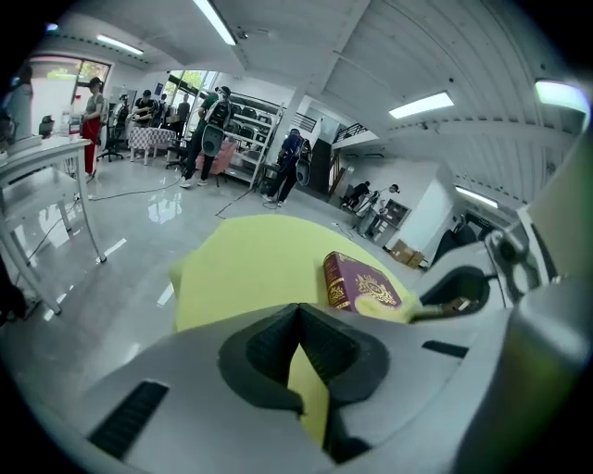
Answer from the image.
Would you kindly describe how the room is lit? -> The room is lit by bright ceiling lights, with some daylight coming through the windows in the background.
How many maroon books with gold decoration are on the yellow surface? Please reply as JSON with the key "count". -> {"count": 1}
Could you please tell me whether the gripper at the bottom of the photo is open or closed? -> The gripper looks mostly closed, with its dark fingertips close together and a narrow gap between them.
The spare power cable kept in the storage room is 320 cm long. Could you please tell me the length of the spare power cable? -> It is 320 cm.
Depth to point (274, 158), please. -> 298 centimetres
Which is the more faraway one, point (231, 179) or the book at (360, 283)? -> Point (231, 179)
